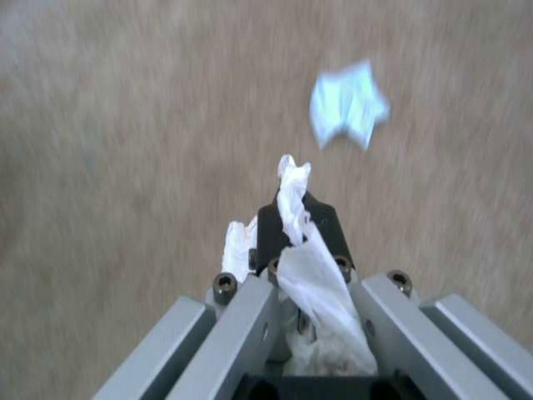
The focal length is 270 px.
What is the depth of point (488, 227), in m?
0.34
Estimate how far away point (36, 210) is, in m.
0.32
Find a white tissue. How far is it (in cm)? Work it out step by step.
Pixel: (348, 103)
Opposite edges: (311, 121), (386, 99)
Size in pixels = √((386 − 311)² + (121 − 99)²) = 78 px
Actual size ≈ 11.9 cm
Distance = focal length × actual size / size in pixels = 270 × 11.9 / 78 = 41.2 cm
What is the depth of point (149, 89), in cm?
38.6
